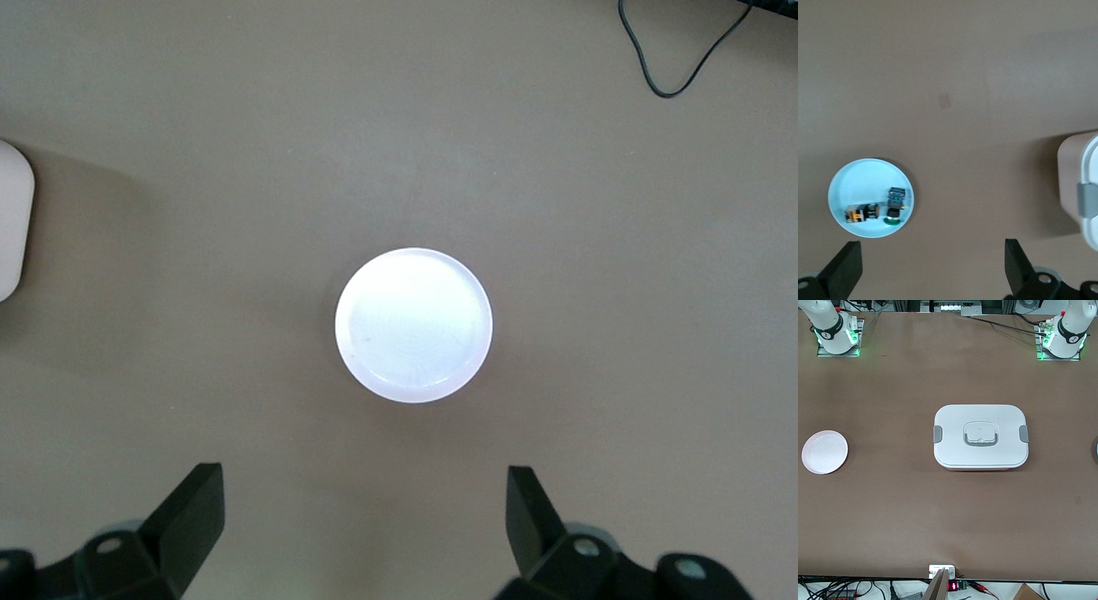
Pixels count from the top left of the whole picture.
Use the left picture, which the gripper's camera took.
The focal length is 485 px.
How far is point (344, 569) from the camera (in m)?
0.632
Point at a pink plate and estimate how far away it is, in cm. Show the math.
Position in the image: (412, 322)
Opposite edges: (335, 325), (493, 325)
Size in pixels = 493 − 335 = 158 px
Actual size ≈ 18.7 cm
Depth = focal length × actual size ÷ size in pixels = 485 × 18.7 ÷ 158 = 57.4 cm
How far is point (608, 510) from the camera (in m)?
0.615
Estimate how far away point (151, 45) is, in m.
0.557
